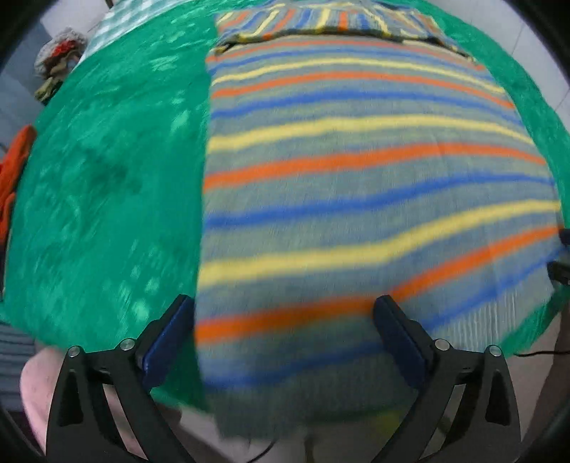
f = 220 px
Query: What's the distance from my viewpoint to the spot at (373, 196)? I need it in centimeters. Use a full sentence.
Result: The spot at (373, 196) lies at roughly 10.5 cm from the camera.
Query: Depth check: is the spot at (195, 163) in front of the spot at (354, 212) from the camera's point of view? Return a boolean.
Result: False
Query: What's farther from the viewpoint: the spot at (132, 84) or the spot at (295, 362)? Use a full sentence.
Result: Comparing the spot at (132, 84) with the spot at (295, 362), the object at greater depth is the spot at (132, 84).
